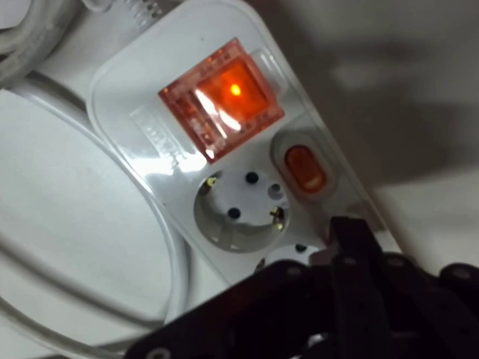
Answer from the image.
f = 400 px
(1) Next: overall length of the small orange switch near (305, 169).
Solution: Approx. 2 centimeters.
(2) How far does the camera sit from the big lit switch near (241, 99)?
Solution: Approx. 15 centimeters.
(3) What depth does the camera see the small orange switch near (305, 169) at?
Solution: Approx. 16 centimeters.
